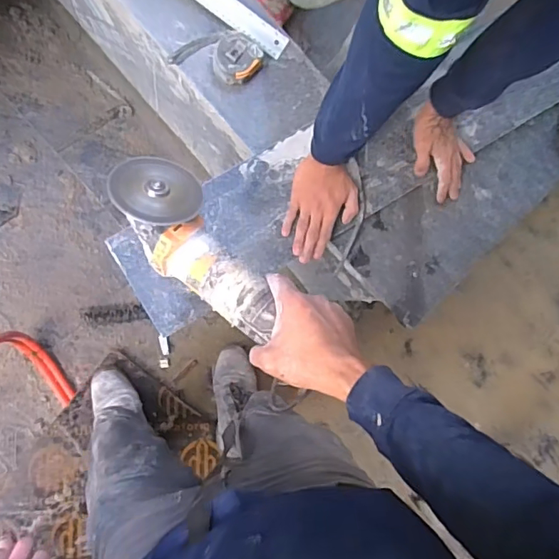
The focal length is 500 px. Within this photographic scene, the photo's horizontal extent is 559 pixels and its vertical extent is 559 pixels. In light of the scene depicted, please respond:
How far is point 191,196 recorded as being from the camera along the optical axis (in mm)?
565

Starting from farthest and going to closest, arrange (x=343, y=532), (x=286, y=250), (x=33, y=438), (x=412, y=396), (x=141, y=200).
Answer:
(x=33, y=438), (x=286, y=250), (x=141, y=200), (x=412, y=396), (x=343, y=532)

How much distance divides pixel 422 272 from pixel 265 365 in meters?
0.47

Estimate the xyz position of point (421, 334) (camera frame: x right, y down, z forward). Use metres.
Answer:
(0.426, 0.166, 1.570)

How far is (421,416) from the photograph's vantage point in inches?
16.79

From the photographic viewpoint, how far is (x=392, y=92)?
546mm

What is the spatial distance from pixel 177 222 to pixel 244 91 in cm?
37.3

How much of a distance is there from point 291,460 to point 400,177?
490 mm

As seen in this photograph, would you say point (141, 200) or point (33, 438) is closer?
point (141, 200)

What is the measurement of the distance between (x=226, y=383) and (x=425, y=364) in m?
0.62

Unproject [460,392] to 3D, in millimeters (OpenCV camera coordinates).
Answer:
(549, 346, 1592)

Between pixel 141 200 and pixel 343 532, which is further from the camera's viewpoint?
pixel 141 200

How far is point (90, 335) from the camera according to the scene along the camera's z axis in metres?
1.33

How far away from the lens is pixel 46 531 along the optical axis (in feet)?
4.12

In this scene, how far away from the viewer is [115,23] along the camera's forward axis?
103.8 centimetres

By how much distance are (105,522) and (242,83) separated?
2.218 feet

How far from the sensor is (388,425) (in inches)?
17.09

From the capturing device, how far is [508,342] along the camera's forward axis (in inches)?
65.12

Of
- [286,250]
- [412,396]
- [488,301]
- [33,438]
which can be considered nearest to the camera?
[412,396]

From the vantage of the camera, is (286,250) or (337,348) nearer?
(337,348)

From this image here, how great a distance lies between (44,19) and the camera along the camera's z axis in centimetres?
134.6

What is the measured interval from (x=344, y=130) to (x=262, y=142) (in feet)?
0.70

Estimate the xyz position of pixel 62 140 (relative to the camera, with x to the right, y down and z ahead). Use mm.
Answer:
(-599, -383, 1344)
